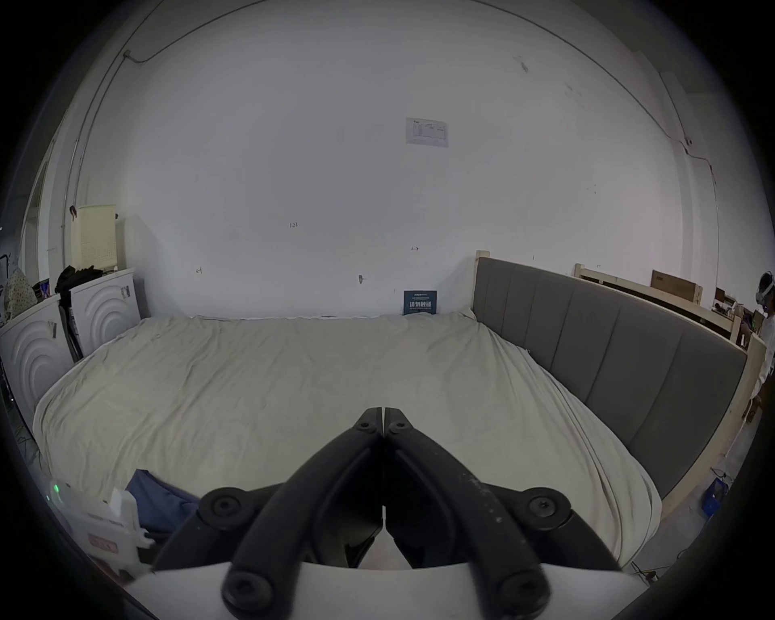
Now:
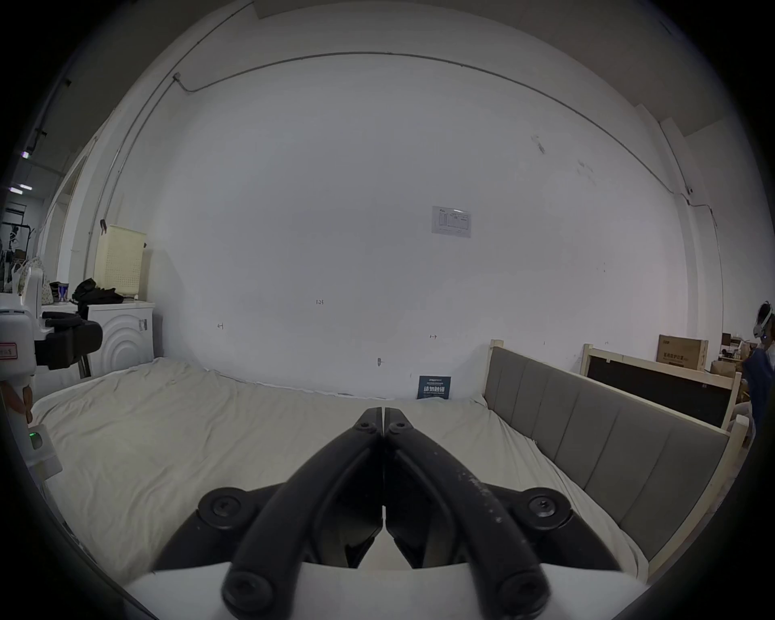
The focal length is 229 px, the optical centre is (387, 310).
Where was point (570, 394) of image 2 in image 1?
[563, 295]
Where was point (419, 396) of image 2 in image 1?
[405, 312]
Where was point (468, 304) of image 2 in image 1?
[449, 214]
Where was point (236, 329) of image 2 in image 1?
[214, 269]
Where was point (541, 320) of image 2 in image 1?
[529, 234]
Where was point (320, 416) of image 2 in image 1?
[301, 338]
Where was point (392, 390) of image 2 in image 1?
[376, 306]
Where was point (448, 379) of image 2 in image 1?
[434, 293]
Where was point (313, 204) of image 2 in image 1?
[279, 129]
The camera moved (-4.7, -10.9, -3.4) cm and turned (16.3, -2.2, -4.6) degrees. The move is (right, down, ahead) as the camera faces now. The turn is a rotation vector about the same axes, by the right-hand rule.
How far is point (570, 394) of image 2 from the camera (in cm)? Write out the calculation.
Match in image 1: (563, 295)
Lens distortion: too large to triangulate
Estimated depth ≈ 50.3 cm
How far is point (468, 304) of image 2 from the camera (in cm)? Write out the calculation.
Match in image 1: (449, 214)
Lens distortion: too large to triangulate
Estimated depth ≈ 119.2 cm
